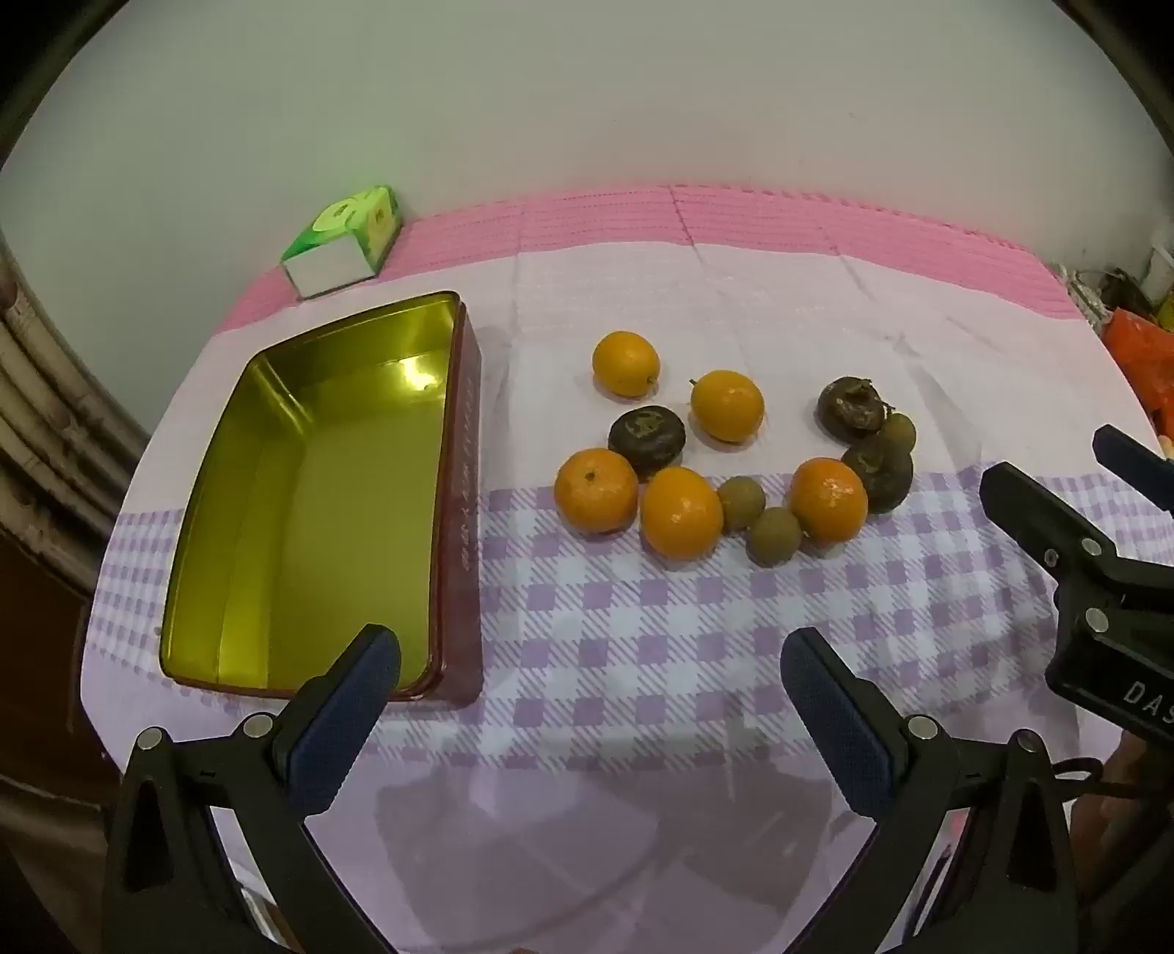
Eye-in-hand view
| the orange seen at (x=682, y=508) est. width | 1.4 in. |
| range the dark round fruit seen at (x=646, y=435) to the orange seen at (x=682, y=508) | 1.9 in. |
